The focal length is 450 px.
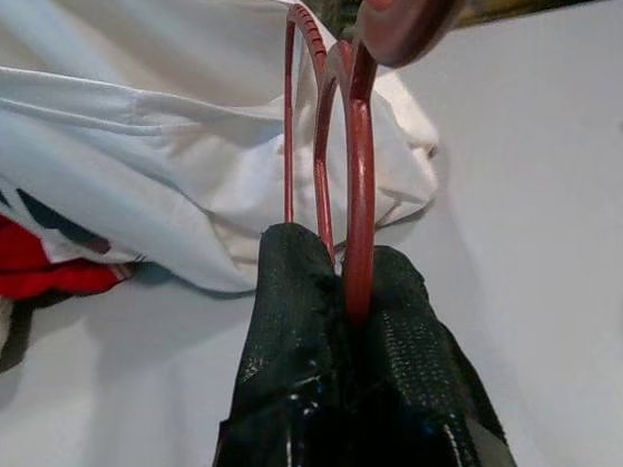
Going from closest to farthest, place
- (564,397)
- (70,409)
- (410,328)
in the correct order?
(410,328)
(564,397)
(70,409)

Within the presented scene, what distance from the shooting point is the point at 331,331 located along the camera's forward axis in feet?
0.205

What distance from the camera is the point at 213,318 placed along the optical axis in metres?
0.280

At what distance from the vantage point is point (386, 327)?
65mm

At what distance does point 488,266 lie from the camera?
10.06 inches

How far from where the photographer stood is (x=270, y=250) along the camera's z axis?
8.3cm

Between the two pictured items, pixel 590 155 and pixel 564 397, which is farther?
pixel 590 155

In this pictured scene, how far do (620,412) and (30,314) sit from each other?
0.368 m

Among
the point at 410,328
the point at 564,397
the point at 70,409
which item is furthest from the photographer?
the point at 70,409

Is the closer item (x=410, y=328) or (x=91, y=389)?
(x=410, y=328)

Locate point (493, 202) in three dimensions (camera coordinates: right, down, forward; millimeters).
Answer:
(120, -21, 298)

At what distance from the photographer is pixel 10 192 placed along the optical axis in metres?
0.241

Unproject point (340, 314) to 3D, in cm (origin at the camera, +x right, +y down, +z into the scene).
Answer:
(0.4, 1.2, 6.7)

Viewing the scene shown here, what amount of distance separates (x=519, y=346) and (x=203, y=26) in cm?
22.3

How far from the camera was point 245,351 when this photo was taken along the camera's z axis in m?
0.064

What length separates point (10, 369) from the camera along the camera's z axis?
0.299 m

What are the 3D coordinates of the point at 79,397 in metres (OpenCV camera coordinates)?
(-0.137, 0.097, 0.264)

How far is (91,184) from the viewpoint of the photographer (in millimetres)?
230

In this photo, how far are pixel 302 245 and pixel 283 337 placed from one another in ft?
0.078

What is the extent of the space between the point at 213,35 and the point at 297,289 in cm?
20.4

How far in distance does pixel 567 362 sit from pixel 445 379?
0.175m

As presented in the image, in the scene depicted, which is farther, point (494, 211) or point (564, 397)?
point (494, 211)
